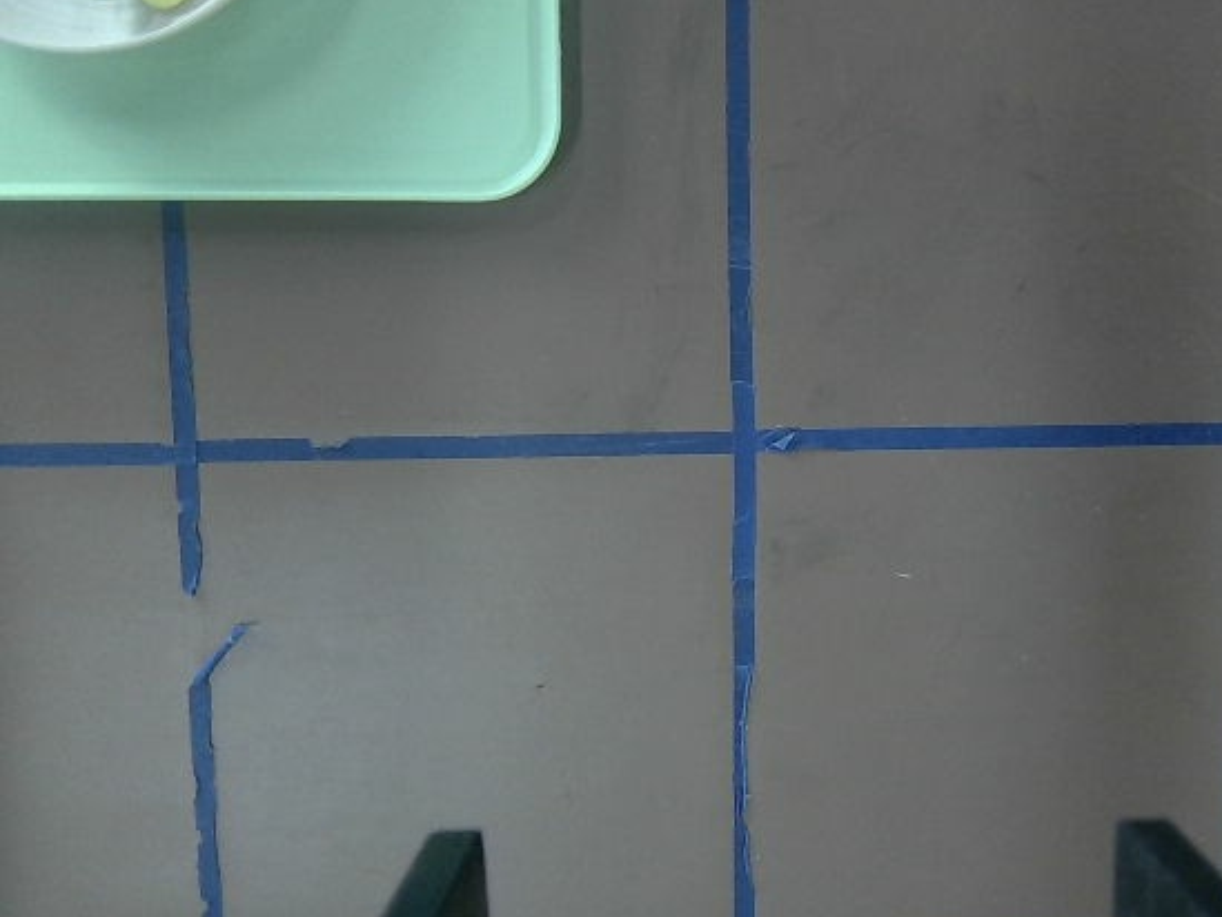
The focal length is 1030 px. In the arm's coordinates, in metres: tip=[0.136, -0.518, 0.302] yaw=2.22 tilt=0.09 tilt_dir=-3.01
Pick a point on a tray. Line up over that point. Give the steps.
Tray: at (383, 67)
Where the gripper would land: (722, 585)
Error right in the picture ≈ -0.138 m
Error up in the picture ≈ 0.228 m
Picture right, in the arm's axes = (cos(yaw), sin(yaw)) = (cos(2.22), sin(2.22)) = (-0.605, 0.797)
Picture up, in the arm's axes = (-sin(yaw), cos(yaw)) = (-0.797, -0.605)
Move = error right × picture right + error up × picture up = -0.138 × (-0.605, 0.797) + 0.228 × (-0.797, -0.605) = (-0.098, -0.248) m
Goal = tip + move = (0.136, -0.518) + (-0.098, -0.248) = (0.038, -0.766) m
Length of the move = √((-0.098)² + (-0.248)²) = 0.267 m
Lined up to begin with (within 0.02 m)? 0.267 ≥ 0.02, so no
